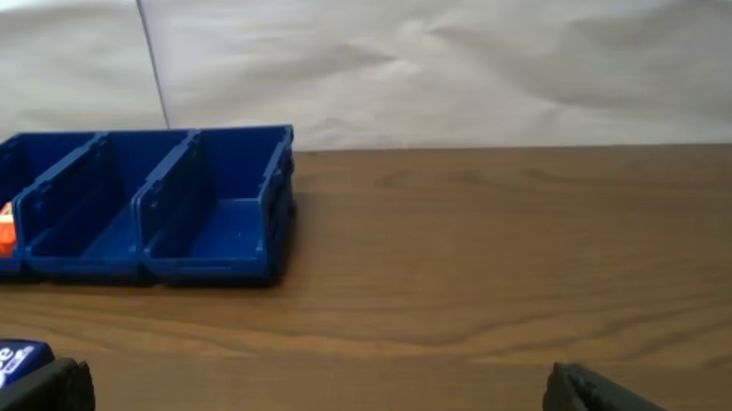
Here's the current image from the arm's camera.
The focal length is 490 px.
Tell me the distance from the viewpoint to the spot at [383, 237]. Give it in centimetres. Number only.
44.9
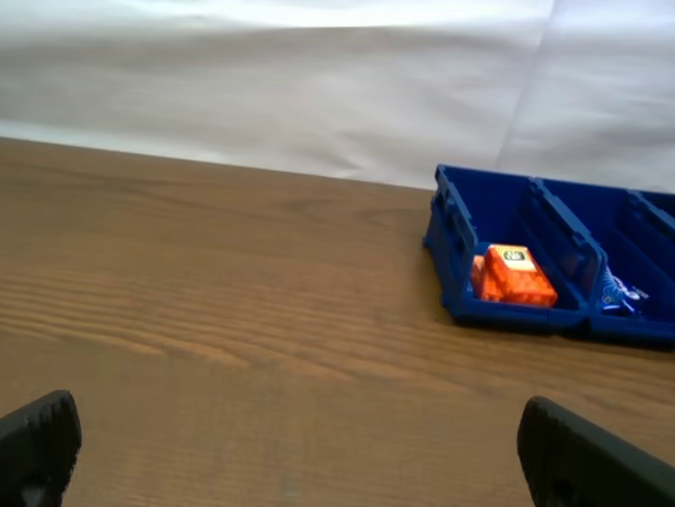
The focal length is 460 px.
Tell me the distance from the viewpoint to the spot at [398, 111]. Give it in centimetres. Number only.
56.0
